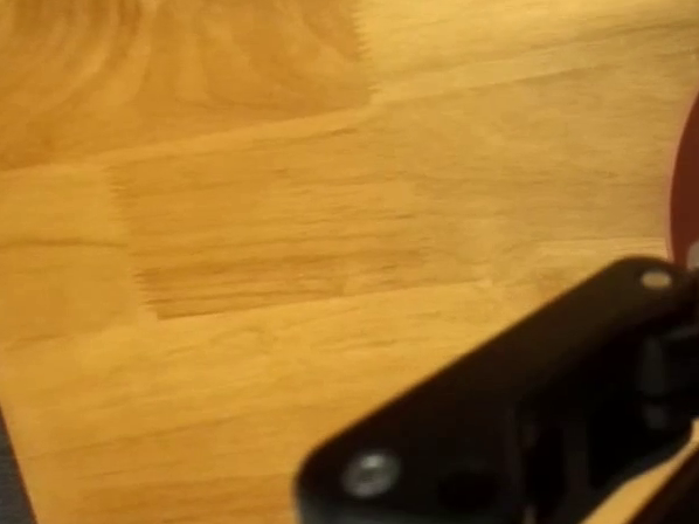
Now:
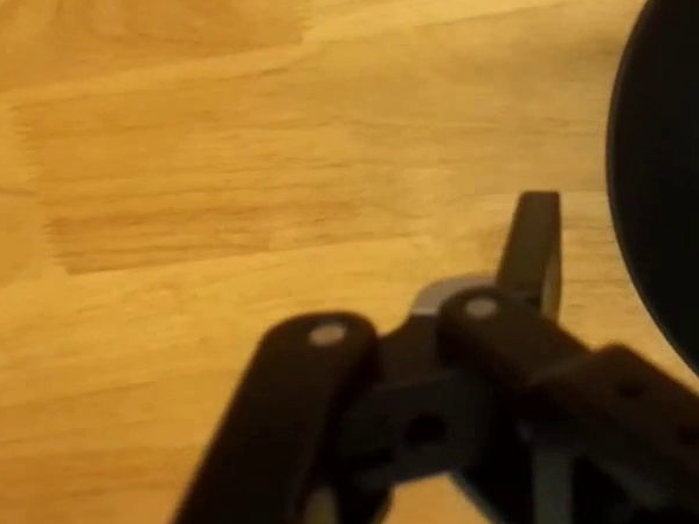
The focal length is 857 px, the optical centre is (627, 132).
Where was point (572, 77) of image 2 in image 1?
[617, 133]
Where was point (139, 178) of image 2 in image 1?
[222, 230]
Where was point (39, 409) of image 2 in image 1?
[134, 442]
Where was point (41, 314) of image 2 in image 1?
[134, 355]
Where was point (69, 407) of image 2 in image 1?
[161, 440]
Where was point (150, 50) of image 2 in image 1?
[230, 115]
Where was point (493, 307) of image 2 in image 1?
on the gripper
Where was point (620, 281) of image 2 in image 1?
hidden
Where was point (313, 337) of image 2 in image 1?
on the gripper
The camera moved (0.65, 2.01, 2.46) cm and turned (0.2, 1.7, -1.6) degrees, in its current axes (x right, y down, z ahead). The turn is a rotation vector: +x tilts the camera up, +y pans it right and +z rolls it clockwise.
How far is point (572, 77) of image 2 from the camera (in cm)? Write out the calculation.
In image 1: (617, 133)
Lens distortion: small
With the camera's turn undone = (617, 133) rotated by (-0.2, -1.7, 1.6) degrees = (591, 135)
Disparity in y = 135 - 77 = 58 px
Pixels from centre = 135 - 132 = 3 px
Depth = (focal length × move down - pixels from centre × move ahead) / disparity = (857 × 2.01 - 3 × 2.46) / 58 = (1722.57 - 7.38) / 58 = 1715.19 / 58 = 29.6 cm
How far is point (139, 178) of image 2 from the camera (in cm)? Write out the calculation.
In image 1: (222, 230)
Lens distortion: small
With the camera's turn undone = (222, 230) rotated by (-0.2, -1.7, 1.6) degrees = (188, 223)
Disparity in x = 188 - 139 = 49 px
Pixels from centre = 188 - 627 = -439 px
Depth = (focal length × move right - pixels from centre × move ahead) / disparity = (857 × 0.65 - (-439) × 2.46) / 49 = (557.05 - (-1079.94)) / 49 = 1636.99 / 49 = 33.4 cm
